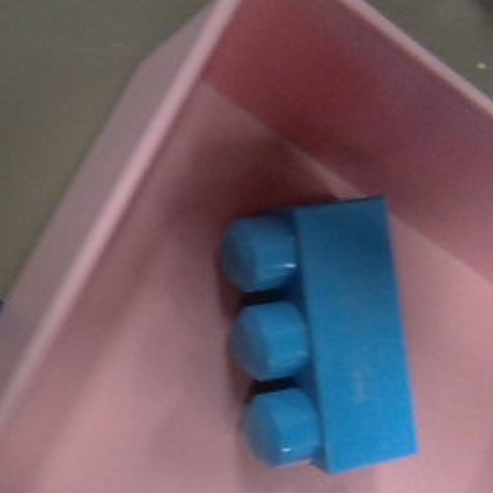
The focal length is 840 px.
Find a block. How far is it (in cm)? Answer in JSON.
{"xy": [318, 336], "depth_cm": 30.7}
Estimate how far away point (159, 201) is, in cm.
31.9
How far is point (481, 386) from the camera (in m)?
0.362
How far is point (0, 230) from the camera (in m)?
0.304
